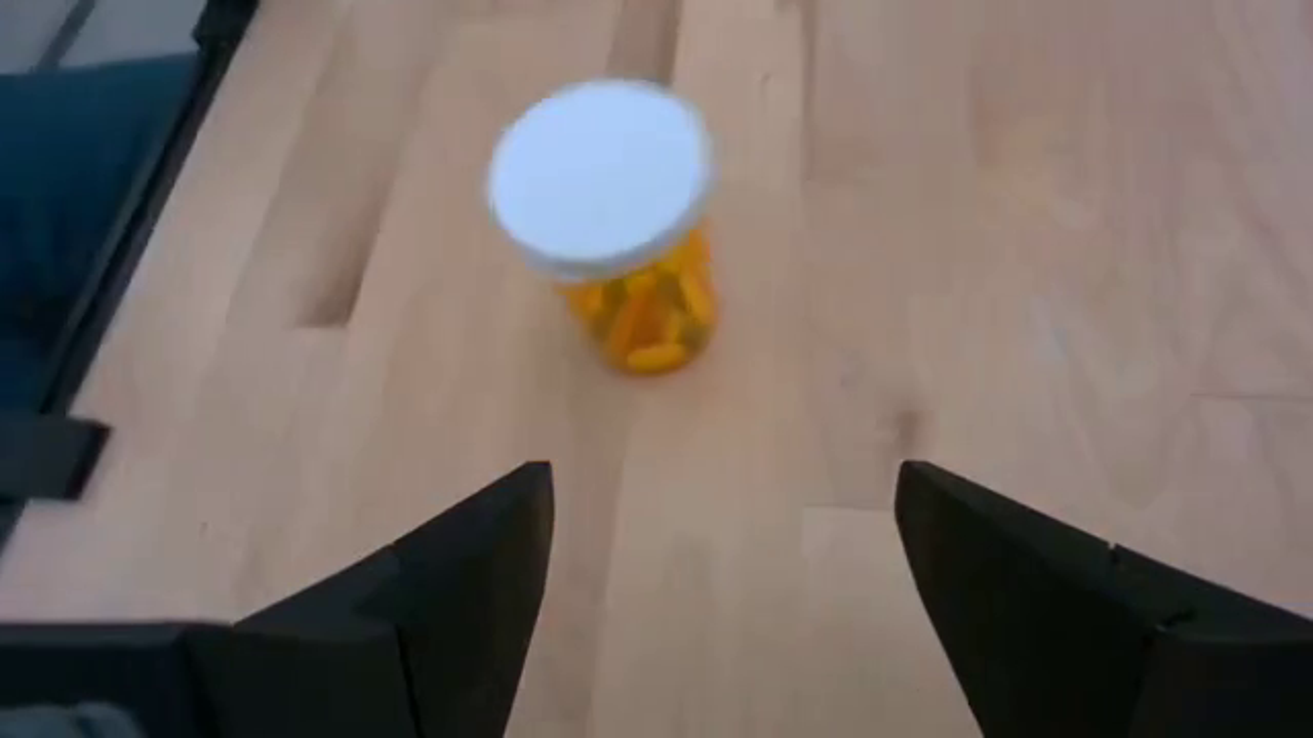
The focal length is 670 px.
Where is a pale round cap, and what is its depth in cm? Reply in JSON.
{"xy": [600, 173], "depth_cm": 13.3}
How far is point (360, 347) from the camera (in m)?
0.21
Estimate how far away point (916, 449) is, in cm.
16.6
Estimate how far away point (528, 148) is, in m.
0.14
